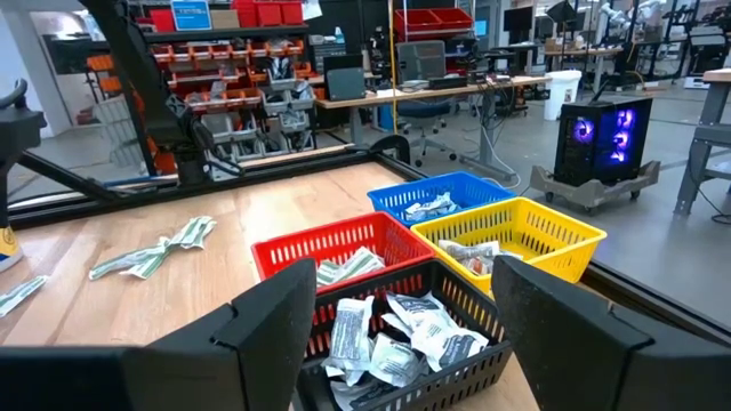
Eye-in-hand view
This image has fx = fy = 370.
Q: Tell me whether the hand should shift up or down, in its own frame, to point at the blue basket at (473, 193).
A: down
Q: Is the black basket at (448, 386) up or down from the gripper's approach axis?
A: down
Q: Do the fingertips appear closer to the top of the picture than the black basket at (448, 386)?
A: yes
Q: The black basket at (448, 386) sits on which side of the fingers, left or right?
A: right
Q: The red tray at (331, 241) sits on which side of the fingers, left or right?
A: left
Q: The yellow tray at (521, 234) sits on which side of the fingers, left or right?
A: right
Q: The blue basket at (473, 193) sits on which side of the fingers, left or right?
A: right
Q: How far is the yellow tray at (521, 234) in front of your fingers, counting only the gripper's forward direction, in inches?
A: ~11.6 inches
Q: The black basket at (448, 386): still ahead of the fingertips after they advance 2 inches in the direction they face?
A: yes
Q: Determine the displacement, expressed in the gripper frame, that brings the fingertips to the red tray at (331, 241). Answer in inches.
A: 1.9 inches left / 4.7 inches down / 10.7 inches forward
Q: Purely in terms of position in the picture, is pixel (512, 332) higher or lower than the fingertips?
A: lower
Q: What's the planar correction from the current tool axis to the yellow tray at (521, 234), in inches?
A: 6.6 inches right / 4.8 inches down
